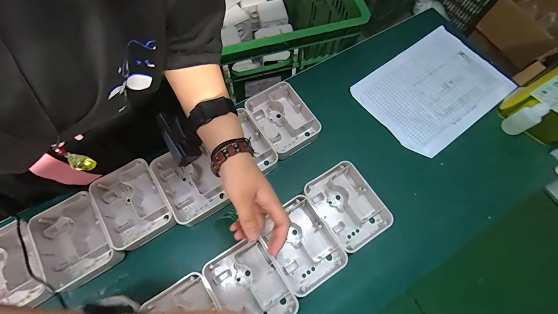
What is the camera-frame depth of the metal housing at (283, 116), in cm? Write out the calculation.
Opposite edges: (265, 89), (303, 147)
Physical size across the view ≈ 13.3 cm
Size in pixels = √((303 - 265)² + (147 - 89)²) = 69 px
Focal length ≈ 270 px
Depth = focal length × physical size / size in pixels = 270 × 13.3 / 69 = 52.0 cm
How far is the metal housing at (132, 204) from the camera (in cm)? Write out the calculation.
Opposite edges: (112, 172), (149, 241)
Physical size across the view ≈ 13.2 cm
Size in pixels = √((149 - 112)² + (241 - 172)²) = 78 px
Depth = focal length × physical size / size in pixels = 270 × 13.2 / 78 = 45.7 cm
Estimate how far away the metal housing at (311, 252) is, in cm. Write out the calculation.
Opposite edges: (283, 205), (333, 275)
Physical size across the view ≈ 13.7 cm
Size in pixels = √((333 - 283)² + (275 - 205)²) = 86 px
Depth = focal length × physical size / size in pixels = 270 × 13.7 / 86 = 43.0 cm
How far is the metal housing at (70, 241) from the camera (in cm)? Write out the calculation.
Opposite edges: (47, 208), (90, 280)
Physical size across the view ≈ 13.2 cm
Size in pixels = √((90 - 47)² + (280 - 208)²) = 84 px
Depth = focal length × physical size / size in pixels = 270 × 13.2 / 84 = 42.4 cm
